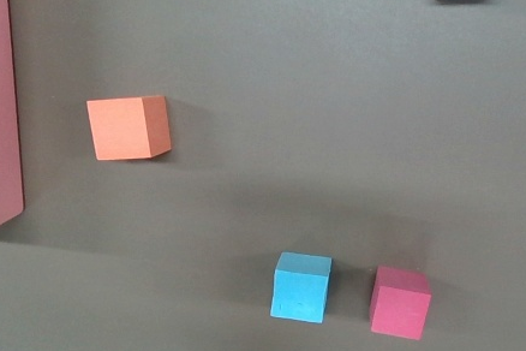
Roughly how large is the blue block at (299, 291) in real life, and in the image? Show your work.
Real size ≈ 7.7 cm
Edge pixels: (296, 319), (304, 255)
Size in the image = sqrt((304 - 296)^2 + (319 - 255)^2) = 64 px
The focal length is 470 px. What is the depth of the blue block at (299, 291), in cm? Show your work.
Distance from the camera = focal length * real size / size in the image = 470 * 7.7 / 64 = 56.5 cm
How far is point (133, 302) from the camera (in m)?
0.611
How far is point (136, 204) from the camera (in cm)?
57.2
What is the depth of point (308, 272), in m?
0.526
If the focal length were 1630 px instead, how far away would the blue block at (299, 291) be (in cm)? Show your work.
Distance from the camera = focal length * real size / size in the image = 1630 * 7.7 / 64 = 196.1 cm
